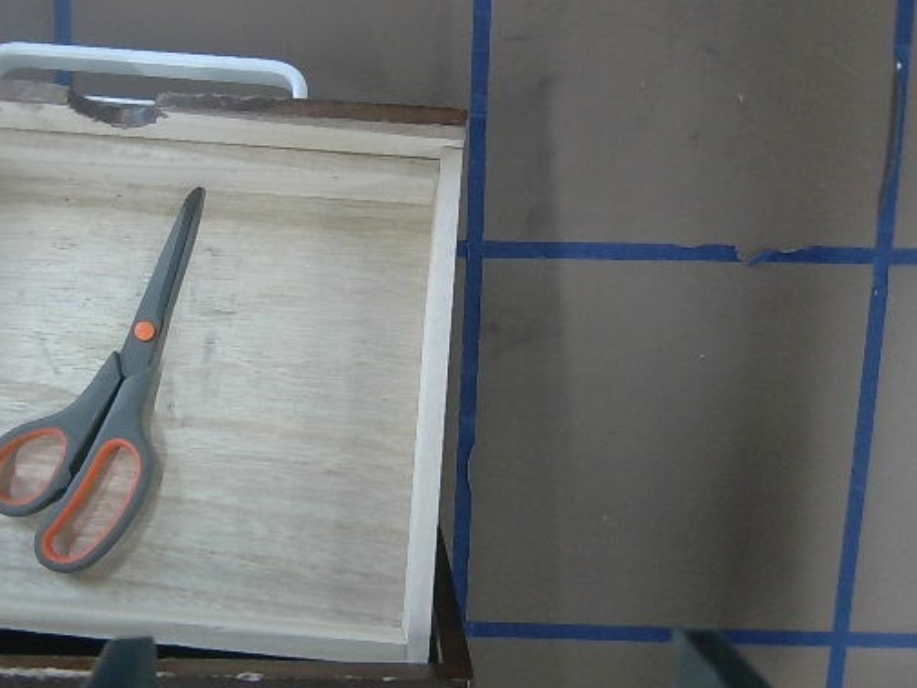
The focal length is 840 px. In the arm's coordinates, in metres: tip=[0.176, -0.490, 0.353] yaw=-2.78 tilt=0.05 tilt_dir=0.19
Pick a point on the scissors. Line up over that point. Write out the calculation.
Scissors: at (80, 459)
Going straight down, the gripper lands at: (396, 414)
Error right in the image: about -0.154 m
Error up in the image: about -0.018 m
Image right, in the arm's axes = (cos(yaw), sin(yaw)) = (cos(-2.78), sin(-2.78)) = (-0.935, -0.354)
Image up, in the arm's axes = (-sin(yaw), cos(yaw)) = (0.354, -0.935)
Move = error right * image right + error up * image up = -0.154 * (-0.935, -0.354) + (-0.018) * (0.354, -0.935) = (0.138, 0.071) m
Target = tip + move = (0.176, -0.490) + (0.138, 0.071) = (0.314, -0.419) m
Distance to move = sqrt(0.138^2 + 0.071^2) = 0.155 m
Already lined up (within 0.02 m)? 0.155 >= 0.02, so no
